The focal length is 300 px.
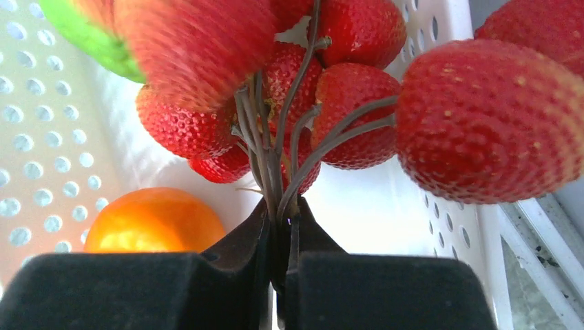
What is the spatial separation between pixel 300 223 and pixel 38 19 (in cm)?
18.7

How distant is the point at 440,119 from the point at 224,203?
0.486 feet

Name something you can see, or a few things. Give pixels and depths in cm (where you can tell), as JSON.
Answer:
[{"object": "lime-green fruit", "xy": [89, 34]}, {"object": "orange fruit", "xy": [155, 220], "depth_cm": 14.7}, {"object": "white basket", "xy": [41, 137], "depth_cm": 16.3}]

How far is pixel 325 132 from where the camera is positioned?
0.121 metres

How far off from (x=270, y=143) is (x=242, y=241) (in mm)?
48

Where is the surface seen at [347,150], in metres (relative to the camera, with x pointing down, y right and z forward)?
(-0.005, 0.021, 0.126)

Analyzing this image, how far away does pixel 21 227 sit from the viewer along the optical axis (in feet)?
0.508

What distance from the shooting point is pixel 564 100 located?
2.87 inches

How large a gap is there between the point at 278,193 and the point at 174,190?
8.3 cm

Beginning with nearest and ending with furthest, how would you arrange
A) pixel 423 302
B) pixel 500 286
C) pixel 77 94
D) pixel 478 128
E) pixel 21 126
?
pixel 423 302, pixel 478 128, pixel 500 286, pixel 21 126, pixel 77 94

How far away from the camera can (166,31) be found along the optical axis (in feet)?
0.296

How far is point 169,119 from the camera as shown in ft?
0.396

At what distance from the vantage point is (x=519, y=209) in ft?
0.592

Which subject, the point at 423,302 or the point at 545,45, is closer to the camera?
the point at 423,302

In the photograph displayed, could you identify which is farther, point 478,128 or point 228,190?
point 228,190

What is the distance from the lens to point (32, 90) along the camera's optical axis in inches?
6.24

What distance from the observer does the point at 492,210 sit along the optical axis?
0.104 m

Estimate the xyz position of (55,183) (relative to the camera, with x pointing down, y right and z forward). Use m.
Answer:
(0.011, -0.140, 0.171)
